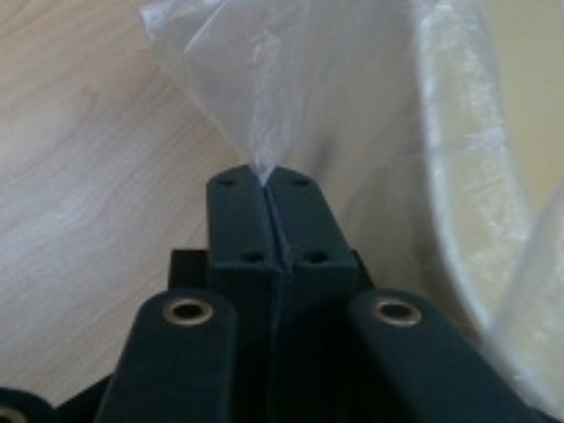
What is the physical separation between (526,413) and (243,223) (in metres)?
0.048

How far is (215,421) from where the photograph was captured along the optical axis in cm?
5.7

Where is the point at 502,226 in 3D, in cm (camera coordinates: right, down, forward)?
(3.5, 0.2, 10.2)

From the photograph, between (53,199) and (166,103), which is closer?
(53,199)

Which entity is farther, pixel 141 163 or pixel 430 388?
pixel 141 163

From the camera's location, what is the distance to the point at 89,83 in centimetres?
25.1

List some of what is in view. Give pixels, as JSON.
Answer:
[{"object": "bag", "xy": [273, 61]}]

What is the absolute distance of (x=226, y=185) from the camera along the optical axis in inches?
4.64

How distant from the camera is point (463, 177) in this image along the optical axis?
103mm

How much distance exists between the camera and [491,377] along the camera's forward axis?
0.067 metres

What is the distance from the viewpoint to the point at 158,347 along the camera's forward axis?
0.067 meters

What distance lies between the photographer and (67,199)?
21.7 cm

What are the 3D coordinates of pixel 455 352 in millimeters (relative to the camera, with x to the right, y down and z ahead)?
(19, 16, 71)

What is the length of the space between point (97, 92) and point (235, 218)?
17.8cm

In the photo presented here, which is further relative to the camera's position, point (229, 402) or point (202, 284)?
point (202, 284)

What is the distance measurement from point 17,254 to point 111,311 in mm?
39

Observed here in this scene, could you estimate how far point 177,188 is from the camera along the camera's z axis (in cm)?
23.9

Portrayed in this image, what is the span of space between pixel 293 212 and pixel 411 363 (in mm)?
38
